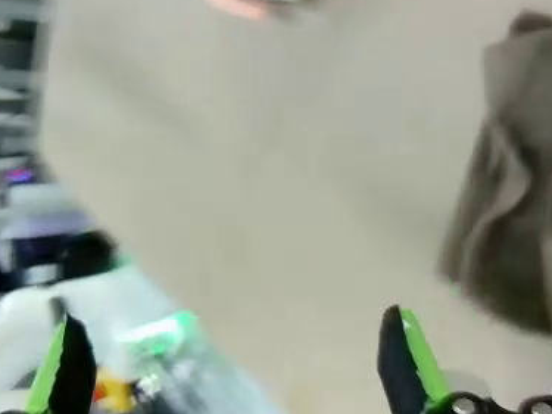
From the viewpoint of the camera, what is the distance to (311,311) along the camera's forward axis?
41.7 cm

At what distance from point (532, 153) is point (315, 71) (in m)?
0.180

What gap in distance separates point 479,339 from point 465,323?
1.4cm

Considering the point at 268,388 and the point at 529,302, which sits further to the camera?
the point at 268,388

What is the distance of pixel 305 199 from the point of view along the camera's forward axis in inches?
16.11

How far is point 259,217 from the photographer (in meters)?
0.446

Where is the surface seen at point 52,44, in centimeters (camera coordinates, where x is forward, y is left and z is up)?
(70.5, 32.1, 23.3)

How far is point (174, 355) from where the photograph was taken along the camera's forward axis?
0.779 meters

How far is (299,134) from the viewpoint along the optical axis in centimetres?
40.6

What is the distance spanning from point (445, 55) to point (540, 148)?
0.301ft

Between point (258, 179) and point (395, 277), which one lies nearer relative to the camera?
point (395, 277)

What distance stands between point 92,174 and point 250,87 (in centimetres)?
30.4

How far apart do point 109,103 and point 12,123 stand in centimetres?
165.8

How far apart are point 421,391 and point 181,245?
1.442 ft

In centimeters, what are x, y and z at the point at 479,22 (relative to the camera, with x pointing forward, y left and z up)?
(29.5, -12.4, 10.7)

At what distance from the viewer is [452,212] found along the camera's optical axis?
1.066 feet

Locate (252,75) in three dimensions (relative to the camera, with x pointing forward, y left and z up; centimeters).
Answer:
(43.1, 1.8, 10.7)

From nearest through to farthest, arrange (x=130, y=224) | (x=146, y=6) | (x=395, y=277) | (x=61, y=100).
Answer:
(x=395, y=277)
(x=146, y=6)
(x=130, y=224)
(x=61, y=100)

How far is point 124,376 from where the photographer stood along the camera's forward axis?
786 millimetres

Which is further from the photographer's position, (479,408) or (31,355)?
(31,355)

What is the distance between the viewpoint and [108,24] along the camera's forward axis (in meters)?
0.585

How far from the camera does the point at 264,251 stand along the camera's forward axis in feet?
1.466

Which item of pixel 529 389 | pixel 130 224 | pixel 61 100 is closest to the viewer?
pixel 529 389
